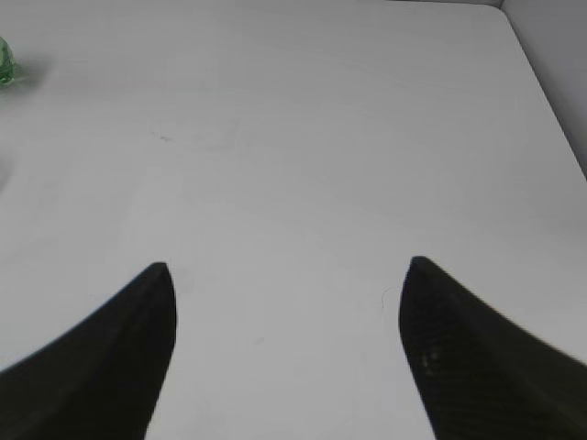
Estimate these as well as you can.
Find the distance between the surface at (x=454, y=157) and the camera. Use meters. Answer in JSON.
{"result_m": 0.434}
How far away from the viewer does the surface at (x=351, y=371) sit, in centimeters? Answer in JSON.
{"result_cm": 30.8}
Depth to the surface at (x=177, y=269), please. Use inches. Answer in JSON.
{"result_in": 13.9}
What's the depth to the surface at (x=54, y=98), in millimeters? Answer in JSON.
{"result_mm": 468}
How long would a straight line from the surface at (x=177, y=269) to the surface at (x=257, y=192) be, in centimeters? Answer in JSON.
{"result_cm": 9.7}
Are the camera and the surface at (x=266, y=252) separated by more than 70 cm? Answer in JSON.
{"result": false}
